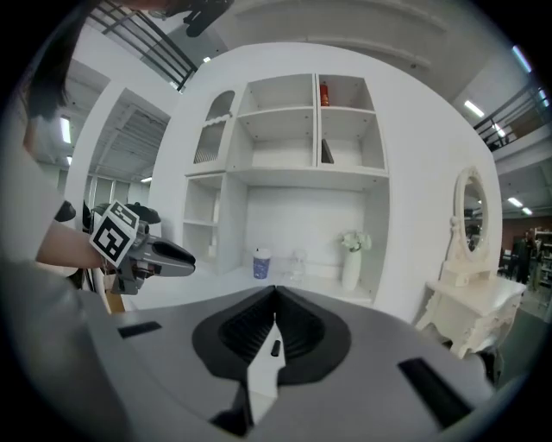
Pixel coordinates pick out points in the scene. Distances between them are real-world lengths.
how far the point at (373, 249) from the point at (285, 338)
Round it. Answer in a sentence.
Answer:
The segment joining the point at (373, 249) and the point at (285, 338) has a length of 59 cm.
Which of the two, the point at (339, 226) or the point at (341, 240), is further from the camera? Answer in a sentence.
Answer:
Given the point at (339, 226) and the point at (341, 240), the farther one from the lens is the point at (339, 226).
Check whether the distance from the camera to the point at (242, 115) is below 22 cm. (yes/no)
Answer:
no
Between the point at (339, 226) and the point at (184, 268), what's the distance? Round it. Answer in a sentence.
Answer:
The 3D distance between the point at (339, 226) and the point at (184, 268) comes to 69 cm.
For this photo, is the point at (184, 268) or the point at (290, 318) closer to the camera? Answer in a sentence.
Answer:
Between the point at (184, 268) and the point at (290, 318), the lens is nearest to the point at (290, 318).
